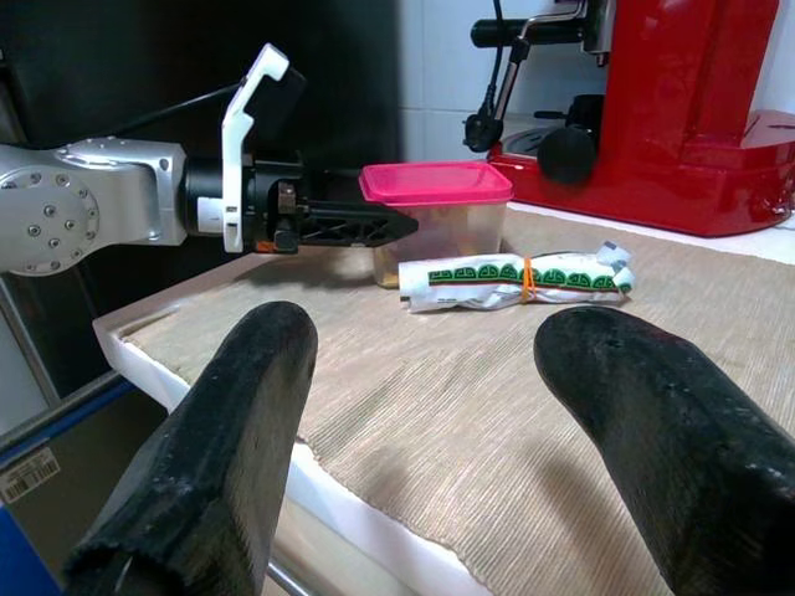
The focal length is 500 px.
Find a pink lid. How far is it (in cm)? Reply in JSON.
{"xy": [442, 183], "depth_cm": 31.4}
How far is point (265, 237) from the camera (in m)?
0.293
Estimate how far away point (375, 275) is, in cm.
32.6
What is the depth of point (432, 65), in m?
0.701
